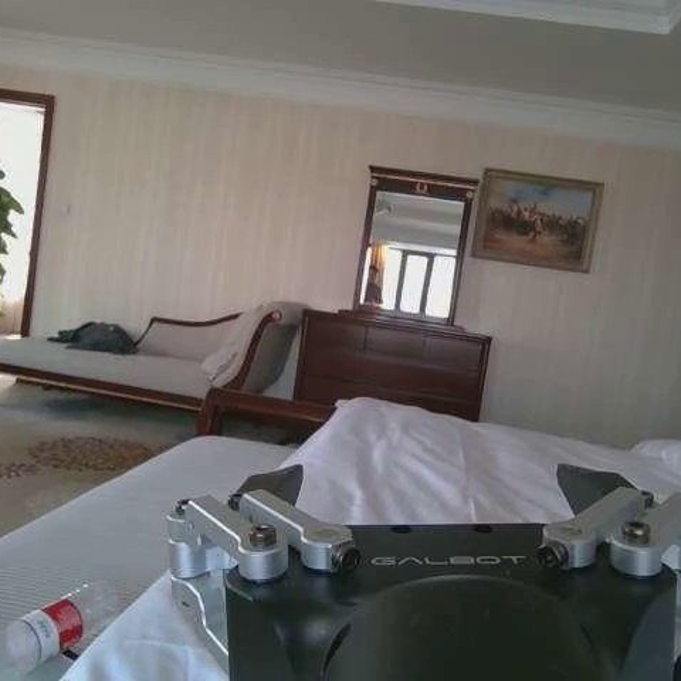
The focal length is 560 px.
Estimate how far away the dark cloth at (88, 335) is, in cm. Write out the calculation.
Physical size ≈ 46.5 cm
Edges: (59, 332), (132, 340)
Size in pixels = √((132 - 59)² + (340 - 332)²) = 73 px
Distance from the camera = focal length × physical size / size in pixels = 560 × 46.5 / 73 = 356.7 cm
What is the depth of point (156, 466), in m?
1.49
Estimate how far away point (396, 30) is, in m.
3.03
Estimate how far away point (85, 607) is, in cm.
74.0
